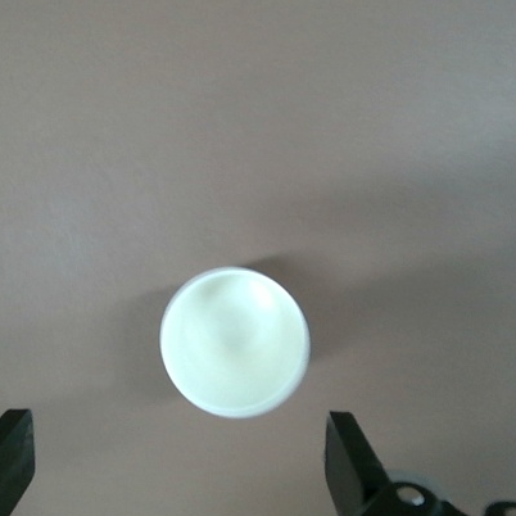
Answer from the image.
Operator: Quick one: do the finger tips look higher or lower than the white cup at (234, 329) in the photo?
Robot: Lower.
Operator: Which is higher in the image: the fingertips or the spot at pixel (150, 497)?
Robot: The fingertips.
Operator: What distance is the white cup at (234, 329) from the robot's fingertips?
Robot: 17.5 centimetres.
